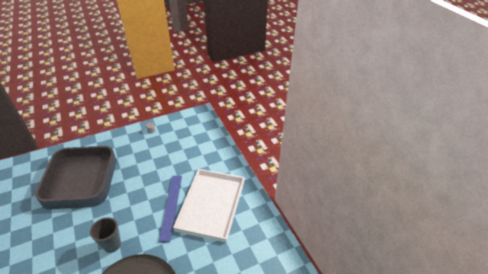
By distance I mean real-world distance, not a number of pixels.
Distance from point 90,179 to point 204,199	34.7cm
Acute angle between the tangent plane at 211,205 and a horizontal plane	0°
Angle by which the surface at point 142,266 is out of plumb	88°
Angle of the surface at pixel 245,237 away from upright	90°
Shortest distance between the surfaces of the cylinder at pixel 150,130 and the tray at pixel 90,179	13.6cm
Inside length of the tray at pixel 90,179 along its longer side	18.7cm
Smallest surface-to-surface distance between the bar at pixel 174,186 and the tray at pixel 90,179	17.2cm
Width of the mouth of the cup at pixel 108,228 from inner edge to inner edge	5.5cm
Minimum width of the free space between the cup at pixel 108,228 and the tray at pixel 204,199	12.9cm
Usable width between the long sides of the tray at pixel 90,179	16.8cm
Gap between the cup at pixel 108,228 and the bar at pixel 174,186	9.2cm
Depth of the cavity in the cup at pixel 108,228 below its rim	7.4cm
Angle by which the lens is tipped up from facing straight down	46°
